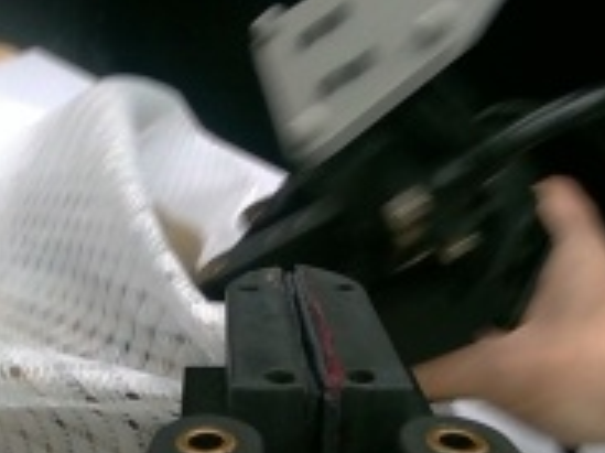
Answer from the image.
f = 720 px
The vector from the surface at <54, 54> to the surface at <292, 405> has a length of 145.6 centimetres.
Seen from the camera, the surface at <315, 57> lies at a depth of 20.0 centimetres.
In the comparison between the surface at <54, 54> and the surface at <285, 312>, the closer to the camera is the surface at <285, 312>.
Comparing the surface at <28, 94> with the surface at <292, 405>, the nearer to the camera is the surface at <292, 405>.
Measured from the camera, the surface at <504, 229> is 18.9 centimetres away.
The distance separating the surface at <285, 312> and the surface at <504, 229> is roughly 10.1 centimetres.
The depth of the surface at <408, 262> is 19.2 centimetres.
